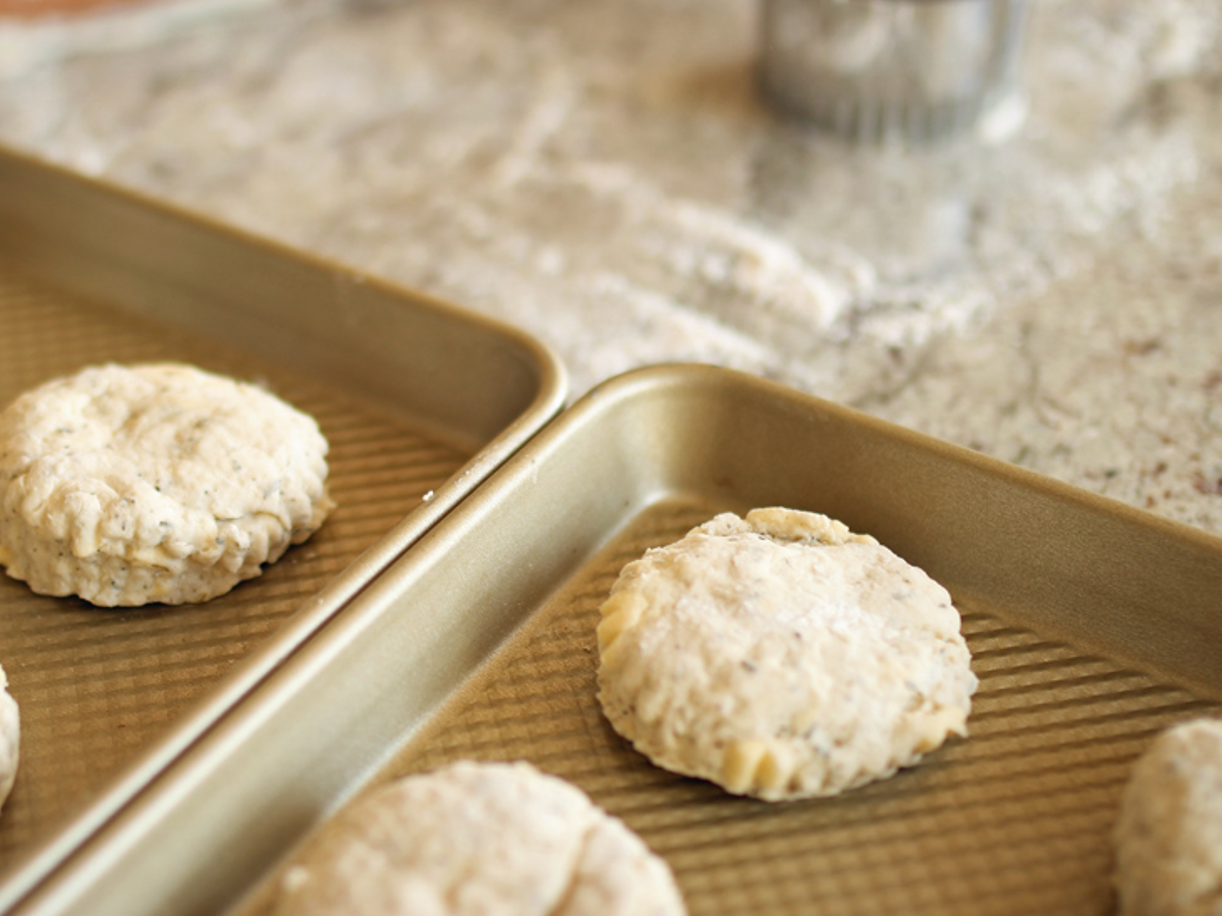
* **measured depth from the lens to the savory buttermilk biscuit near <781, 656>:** 40 centimetres.
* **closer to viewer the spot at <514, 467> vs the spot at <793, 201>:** The spot at <514, 467>.
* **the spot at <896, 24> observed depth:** 53 centimetres.
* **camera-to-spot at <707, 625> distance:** 41 centimetres.
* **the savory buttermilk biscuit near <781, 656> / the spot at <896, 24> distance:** 19 centimetres.
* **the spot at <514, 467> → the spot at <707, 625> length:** 5 centimetres.
